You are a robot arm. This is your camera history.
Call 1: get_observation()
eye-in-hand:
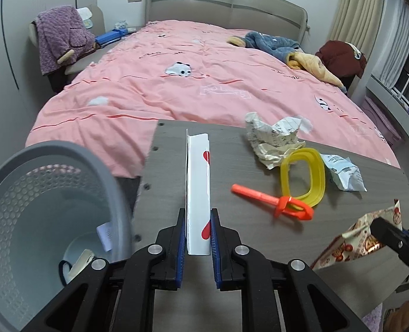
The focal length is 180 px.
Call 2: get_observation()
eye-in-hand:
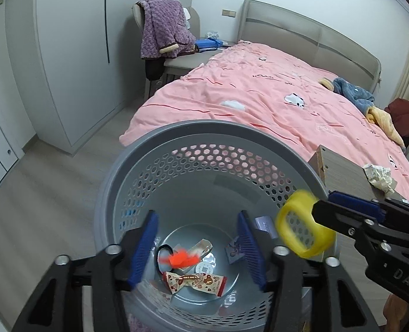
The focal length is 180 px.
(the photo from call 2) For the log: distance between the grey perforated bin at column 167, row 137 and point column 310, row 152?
15.5 inches.
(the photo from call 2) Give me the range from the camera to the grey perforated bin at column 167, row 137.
8.8 inches.
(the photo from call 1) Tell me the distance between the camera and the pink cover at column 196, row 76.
21.1 inches.
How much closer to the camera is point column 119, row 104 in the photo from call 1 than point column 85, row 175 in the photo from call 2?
20.7 inches.
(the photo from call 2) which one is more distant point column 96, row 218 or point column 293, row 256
Point column 96, row 218.
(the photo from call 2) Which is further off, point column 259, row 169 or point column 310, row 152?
Point column 310, row 152.
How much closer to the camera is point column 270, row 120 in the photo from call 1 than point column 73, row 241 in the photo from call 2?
8.8 inches.
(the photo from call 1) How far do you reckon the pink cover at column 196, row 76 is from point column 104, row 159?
15.0 inches.
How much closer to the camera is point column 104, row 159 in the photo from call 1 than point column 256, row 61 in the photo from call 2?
24.1 inches.
